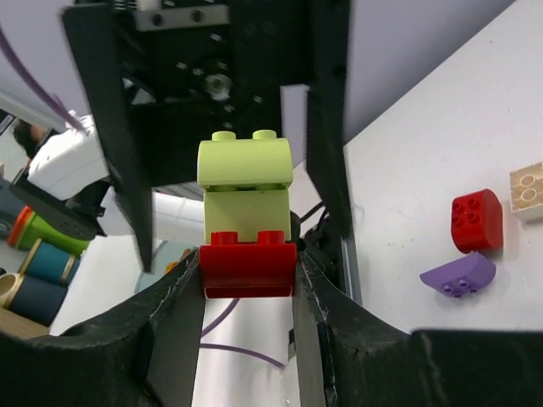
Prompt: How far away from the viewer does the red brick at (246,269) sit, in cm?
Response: about 12.6 cm

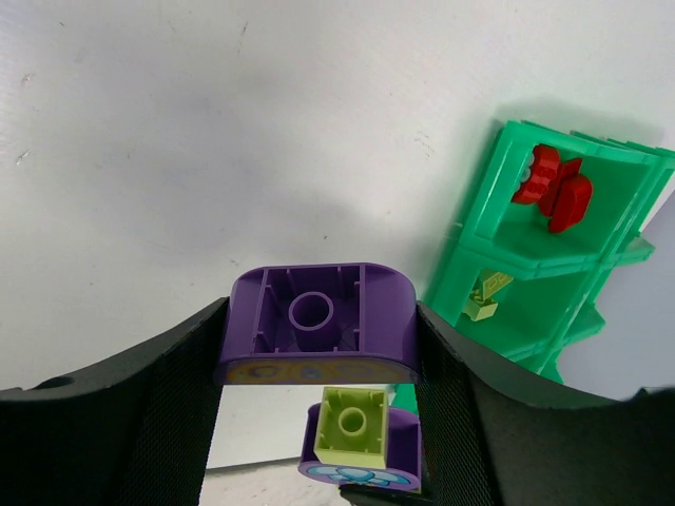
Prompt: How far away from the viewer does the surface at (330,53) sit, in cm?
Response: about 26.4 cm

